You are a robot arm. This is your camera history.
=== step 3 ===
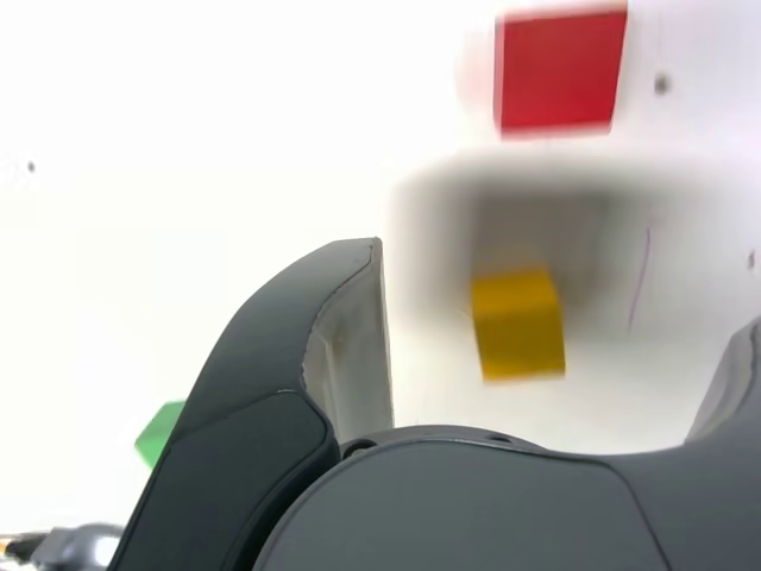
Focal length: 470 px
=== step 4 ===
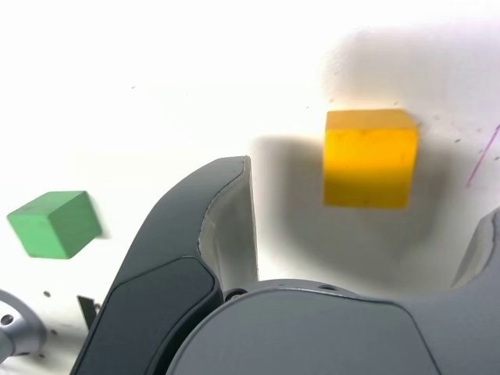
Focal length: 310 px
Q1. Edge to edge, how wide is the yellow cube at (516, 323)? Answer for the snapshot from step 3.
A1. 4.1 centimetres

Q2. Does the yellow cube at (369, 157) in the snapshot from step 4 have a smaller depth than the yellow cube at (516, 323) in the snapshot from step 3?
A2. Yes

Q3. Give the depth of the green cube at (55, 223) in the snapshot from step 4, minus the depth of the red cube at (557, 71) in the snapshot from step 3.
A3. 5.3 centimetres

